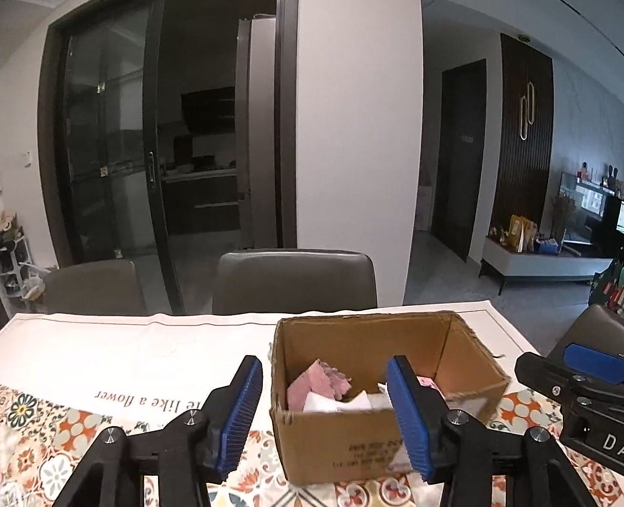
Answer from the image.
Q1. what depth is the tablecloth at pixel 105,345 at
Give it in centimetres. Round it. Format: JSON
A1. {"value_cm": 49}

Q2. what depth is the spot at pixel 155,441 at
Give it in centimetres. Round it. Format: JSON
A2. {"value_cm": 6}

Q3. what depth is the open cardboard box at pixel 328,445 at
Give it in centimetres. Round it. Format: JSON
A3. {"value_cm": 22}

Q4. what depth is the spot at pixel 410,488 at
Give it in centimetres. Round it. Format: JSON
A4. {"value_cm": 25}

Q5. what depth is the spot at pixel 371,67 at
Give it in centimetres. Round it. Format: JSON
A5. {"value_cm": 112}

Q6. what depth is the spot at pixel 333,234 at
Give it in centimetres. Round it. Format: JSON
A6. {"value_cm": 142}

